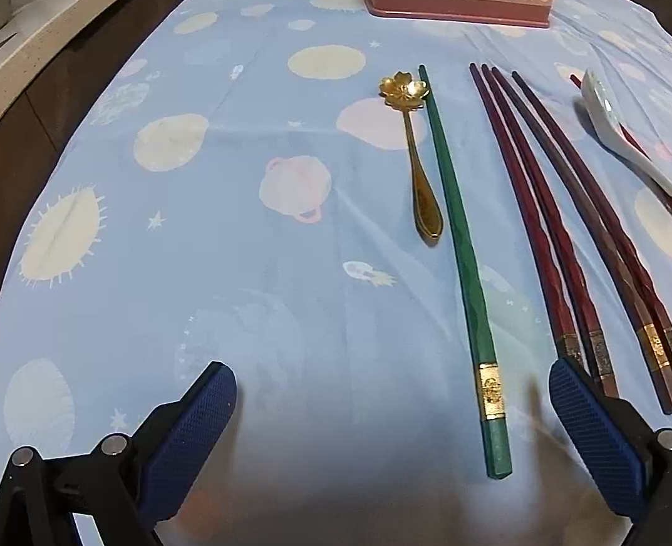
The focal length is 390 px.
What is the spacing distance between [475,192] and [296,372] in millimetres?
112

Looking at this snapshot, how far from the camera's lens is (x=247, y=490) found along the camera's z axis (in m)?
0.11

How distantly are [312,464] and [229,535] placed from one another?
0.129ft

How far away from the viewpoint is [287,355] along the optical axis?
5.32 inches

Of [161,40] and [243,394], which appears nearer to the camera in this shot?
[243,394]

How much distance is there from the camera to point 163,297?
151mm

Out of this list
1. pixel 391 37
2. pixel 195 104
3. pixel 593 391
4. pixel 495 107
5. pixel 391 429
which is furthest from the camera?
pixel 391 37

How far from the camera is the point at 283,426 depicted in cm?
12.2

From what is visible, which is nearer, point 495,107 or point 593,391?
point 593,391

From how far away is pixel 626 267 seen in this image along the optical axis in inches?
5.44

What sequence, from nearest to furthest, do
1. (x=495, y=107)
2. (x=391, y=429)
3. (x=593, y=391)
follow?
(x=593, y=391), (x=391, y=429), (x=495, y=107)

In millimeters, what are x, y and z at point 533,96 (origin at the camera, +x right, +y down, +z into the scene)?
(125, -115, 207)

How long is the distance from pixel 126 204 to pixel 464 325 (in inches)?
6.84

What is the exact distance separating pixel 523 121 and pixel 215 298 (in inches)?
7.63

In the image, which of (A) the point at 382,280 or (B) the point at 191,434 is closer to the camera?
(B) the point at 191,434

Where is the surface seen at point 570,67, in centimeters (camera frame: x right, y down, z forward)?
(18.5, -16.5, 23.6)

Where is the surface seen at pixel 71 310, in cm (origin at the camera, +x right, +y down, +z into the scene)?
(-12.5, 1.9, 15.0)

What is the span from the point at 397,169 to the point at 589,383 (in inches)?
5.06

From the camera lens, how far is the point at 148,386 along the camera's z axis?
131 mm

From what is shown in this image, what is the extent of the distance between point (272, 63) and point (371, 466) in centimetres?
25.2

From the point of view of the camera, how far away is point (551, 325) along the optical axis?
0.13 metres

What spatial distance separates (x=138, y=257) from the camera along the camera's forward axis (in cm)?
16.2

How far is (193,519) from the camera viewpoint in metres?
0.10
